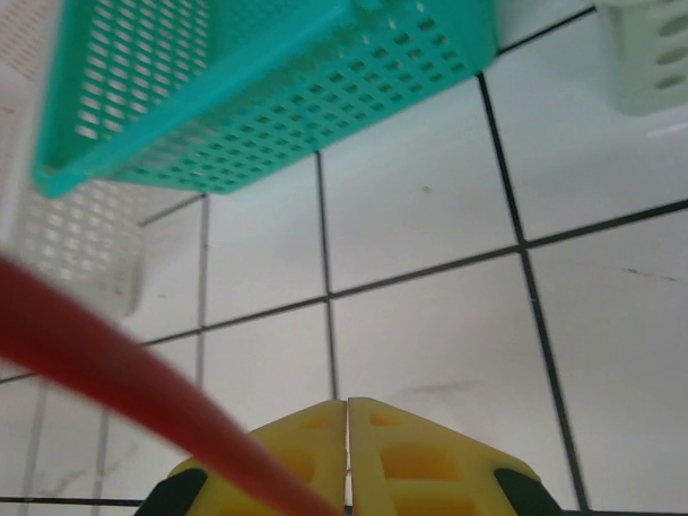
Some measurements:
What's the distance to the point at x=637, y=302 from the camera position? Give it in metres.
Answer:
0.160
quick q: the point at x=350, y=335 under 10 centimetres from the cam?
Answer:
no
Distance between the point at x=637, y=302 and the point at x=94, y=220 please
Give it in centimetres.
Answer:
31.5
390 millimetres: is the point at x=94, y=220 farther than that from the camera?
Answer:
no
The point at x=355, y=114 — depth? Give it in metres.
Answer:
0.228
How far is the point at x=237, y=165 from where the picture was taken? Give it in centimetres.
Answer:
25.4
